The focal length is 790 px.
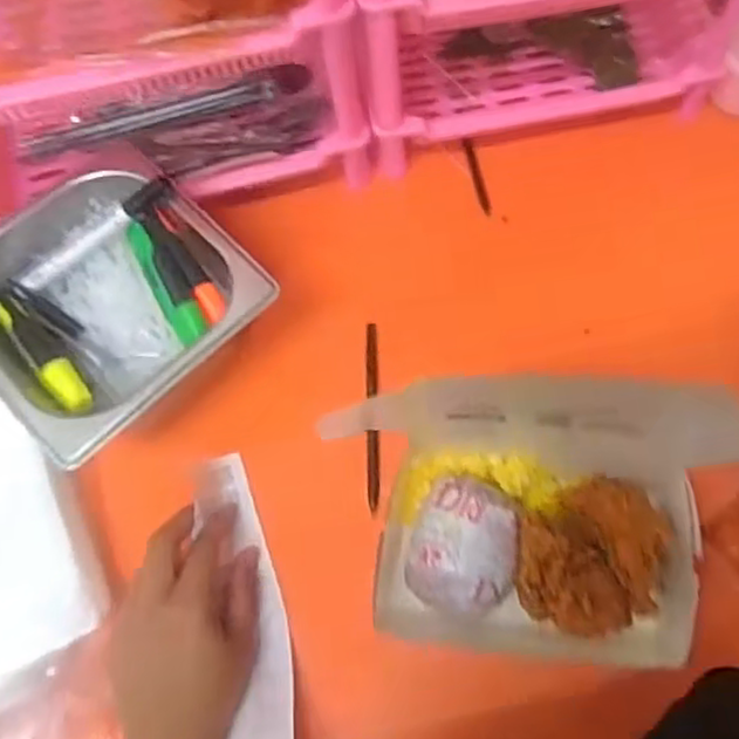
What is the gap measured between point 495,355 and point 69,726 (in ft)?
1.162

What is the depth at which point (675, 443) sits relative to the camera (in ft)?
1.648

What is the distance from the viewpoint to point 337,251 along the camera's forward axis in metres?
0.635

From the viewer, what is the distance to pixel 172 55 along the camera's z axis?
45.4 centimetres

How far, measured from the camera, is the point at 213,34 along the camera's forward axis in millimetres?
465

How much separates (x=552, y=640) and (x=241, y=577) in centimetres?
20.2

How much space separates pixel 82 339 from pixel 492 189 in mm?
332

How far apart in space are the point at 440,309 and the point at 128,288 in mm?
228

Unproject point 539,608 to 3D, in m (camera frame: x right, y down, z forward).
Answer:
(0.107, 0.143, 0.503)

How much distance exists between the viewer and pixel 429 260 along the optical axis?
63.1 centimetres

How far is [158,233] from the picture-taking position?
0.558 metres

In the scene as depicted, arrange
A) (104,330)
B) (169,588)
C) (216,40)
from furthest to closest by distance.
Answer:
(104,330), (169,588), (216,40)

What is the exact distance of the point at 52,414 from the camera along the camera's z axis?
0.519m

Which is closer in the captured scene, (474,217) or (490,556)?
(490,556)

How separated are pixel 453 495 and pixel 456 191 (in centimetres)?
26.3

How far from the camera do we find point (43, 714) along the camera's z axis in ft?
1.753

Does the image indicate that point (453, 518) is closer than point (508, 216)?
Yes

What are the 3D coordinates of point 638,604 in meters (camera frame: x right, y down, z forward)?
(0.165, 0.140, 0.487)

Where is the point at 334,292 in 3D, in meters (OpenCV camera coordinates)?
(-0.025, -0.063, 0.624)

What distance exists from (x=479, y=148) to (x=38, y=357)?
0.371m

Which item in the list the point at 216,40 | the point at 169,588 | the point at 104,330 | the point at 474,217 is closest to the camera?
the point at 216,40

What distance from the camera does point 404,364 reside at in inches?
24.00

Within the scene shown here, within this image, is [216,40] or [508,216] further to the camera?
[508,216]
